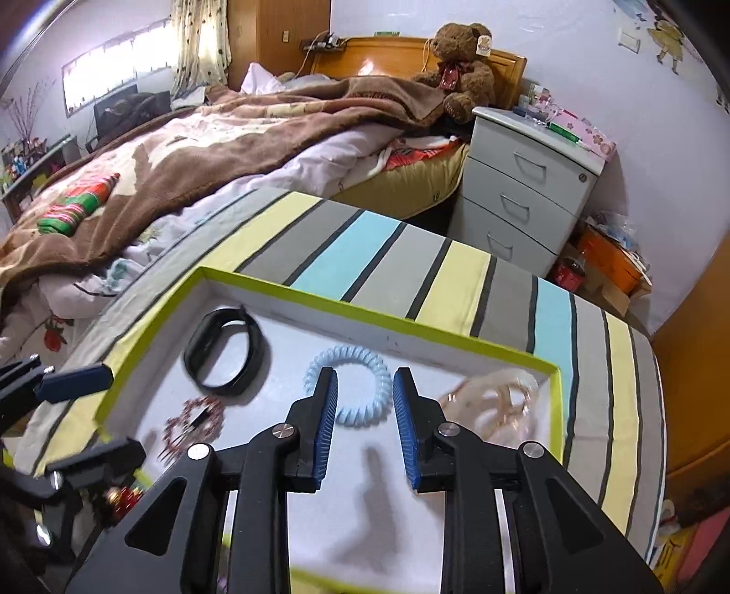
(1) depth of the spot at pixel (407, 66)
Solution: 102.5 cm
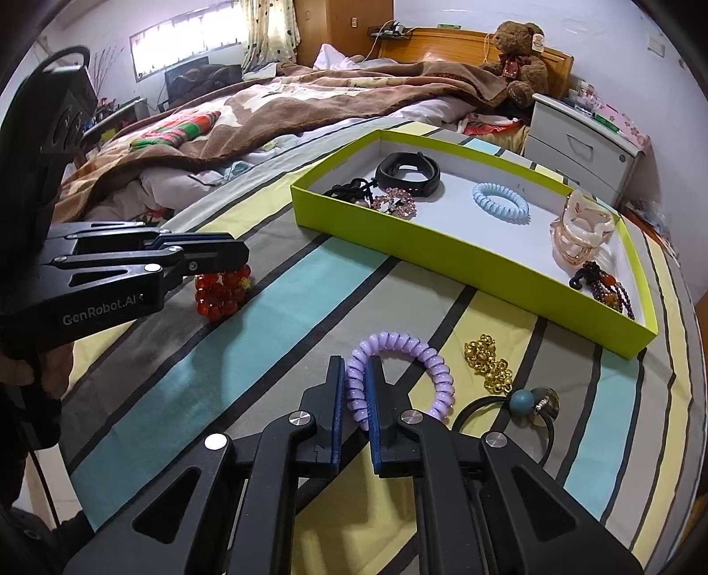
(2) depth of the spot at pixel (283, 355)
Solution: 13.5 cm
